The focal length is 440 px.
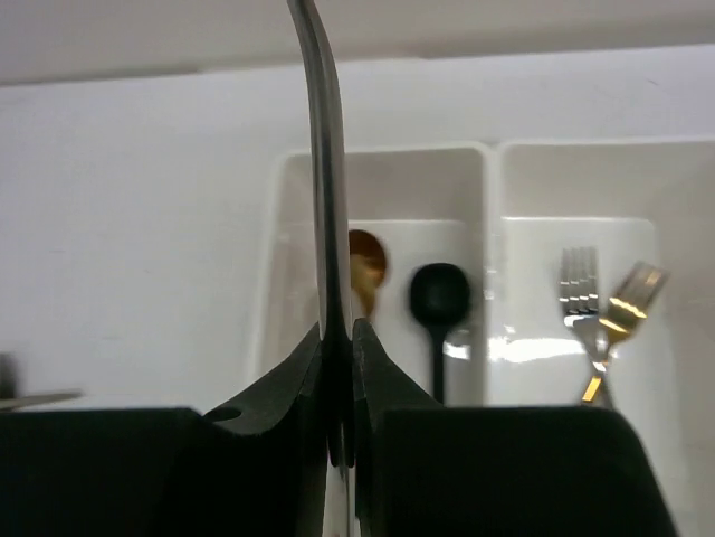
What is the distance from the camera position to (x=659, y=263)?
1.048 ft

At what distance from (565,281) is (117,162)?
0.420m

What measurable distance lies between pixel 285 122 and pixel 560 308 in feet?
0.945

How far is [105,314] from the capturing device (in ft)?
1.262

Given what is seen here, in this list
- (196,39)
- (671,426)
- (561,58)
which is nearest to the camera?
(671,426)

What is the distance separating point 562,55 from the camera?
388mm

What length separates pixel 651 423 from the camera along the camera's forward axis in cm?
29.2

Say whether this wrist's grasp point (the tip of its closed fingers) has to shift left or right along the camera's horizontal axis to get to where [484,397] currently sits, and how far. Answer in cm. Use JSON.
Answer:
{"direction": "right", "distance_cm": 7.0}

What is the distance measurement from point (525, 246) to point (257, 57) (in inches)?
12.25

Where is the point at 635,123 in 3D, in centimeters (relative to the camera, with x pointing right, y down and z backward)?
(22.7, -12.2, -35.9)

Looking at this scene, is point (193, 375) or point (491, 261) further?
point (193, 375)

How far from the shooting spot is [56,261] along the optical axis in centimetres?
40.9

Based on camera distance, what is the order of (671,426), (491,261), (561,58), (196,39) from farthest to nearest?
1. (196,39)
2. (561,58)
3. (671,426)
4. (491,261)

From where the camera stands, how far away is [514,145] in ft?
0.878

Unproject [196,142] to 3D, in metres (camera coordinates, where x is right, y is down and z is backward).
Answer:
(-0.157, -0.124, -0.423)

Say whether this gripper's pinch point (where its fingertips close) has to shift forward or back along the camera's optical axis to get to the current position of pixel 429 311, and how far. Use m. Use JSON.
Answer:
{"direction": "forward", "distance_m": 0.159}

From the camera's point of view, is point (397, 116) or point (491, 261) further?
point (397, 116)

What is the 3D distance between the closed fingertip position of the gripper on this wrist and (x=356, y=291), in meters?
0.170

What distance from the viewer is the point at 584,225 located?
337 millimetres

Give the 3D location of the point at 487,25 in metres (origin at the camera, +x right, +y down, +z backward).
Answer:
(0.112, -0.216, -0.383)

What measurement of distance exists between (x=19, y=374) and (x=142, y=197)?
18.7 centimetres

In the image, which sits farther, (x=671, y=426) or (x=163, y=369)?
(x=163, y=369)

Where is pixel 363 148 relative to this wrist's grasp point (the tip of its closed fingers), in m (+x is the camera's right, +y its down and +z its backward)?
(0.008, -0.098, -0.134)

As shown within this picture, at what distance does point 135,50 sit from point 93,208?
0.161 metres

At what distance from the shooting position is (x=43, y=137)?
1.495ft

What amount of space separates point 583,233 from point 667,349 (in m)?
0.099

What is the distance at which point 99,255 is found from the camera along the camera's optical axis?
1.322ft
